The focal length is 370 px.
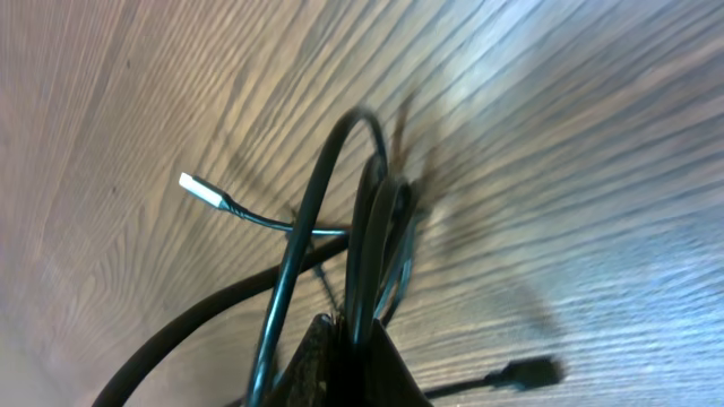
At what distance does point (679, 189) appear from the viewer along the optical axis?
13.2 centimetres

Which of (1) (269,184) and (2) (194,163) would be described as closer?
(1) (269,184)

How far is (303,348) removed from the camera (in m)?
0.074

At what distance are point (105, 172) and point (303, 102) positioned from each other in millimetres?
239

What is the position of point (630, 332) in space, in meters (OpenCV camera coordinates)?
(0.117, 0.057, 0.156)

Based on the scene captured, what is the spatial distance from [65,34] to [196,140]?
153 millimetres

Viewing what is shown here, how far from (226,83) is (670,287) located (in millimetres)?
241

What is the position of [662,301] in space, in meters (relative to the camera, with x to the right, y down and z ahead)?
(0.122, 0.040, 0.146)

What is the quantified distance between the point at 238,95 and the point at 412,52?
0.112 m

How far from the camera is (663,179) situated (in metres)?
0.133

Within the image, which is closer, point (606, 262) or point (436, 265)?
point (606, 262)

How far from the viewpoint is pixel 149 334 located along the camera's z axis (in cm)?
40.2

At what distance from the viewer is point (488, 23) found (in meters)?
0.143

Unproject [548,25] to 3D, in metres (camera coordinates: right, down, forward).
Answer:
(0.070, -0.065, 0.134)

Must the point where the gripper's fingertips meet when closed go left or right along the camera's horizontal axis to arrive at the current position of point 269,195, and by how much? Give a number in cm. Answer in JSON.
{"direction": "left", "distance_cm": 5.7}

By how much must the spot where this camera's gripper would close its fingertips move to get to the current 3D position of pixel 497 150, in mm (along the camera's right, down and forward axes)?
(60, -57, 63)

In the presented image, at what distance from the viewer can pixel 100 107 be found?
29.8 cm

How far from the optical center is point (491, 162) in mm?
161

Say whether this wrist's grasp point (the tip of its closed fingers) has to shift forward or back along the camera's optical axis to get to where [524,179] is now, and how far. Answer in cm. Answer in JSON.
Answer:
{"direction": "forward", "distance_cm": 6.2}

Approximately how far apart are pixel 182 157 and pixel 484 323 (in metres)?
0.229

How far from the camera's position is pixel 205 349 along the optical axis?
35.0 cm

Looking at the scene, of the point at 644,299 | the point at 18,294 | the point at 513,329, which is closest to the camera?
the point at 644,299

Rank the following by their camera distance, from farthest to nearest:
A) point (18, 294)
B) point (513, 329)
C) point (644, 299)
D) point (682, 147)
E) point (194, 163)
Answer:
point (18, 294) > point (194, 163) > point (513, 329) > point (644, 299) > point (682, 147)

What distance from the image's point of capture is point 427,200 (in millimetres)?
182

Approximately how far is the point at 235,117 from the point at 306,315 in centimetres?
14.2

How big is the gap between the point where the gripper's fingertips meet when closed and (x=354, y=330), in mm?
19
